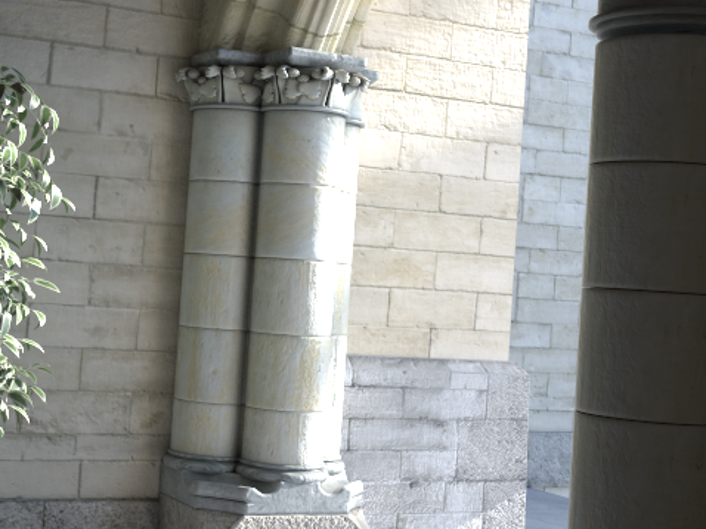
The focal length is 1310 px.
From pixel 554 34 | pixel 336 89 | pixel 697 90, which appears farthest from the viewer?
pixel 554 34

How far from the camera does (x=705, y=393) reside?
2.43 m

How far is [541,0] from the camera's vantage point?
24.1 ft

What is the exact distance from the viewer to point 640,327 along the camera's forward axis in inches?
95.2

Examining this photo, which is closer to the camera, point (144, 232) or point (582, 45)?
point (144, 232)

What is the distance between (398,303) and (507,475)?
76cm

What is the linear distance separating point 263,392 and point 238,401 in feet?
0.39

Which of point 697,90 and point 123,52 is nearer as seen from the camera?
point 697,90

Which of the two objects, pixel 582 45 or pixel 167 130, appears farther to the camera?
pixel 582 45

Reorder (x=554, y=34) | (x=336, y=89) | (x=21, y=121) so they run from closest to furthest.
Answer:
1. (x=21, y=121)
2. (x=336, y=89)
3. (x=554, y=34)

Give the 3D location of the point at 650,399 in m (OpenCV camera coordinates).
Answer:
(0.52, 0.24, 2.41)

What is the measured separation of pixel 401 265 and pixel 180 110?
0.98 m

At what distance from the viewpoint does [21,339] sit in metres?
3.64

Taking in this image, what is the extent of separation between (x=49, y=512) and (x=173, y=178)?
44.1 inches

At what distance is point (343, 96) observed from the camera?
4049 mm

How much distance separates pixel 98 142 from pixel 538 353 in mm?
3902

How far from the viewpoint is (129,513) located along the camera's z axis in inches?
162

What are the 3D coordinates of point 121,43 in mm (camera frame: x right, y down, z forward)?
(-730, -700, 4079)

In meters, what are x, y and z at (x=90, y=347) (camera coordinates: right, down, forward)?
(-0.82, 0.26, 4.05)

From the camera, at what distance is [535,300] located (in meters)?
7.38

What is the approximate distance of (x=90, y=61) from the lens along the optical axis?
403 cm

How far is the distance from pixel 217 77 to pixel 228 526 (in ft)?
4.48

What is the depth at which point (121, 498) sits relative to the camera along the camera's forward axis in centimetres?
411
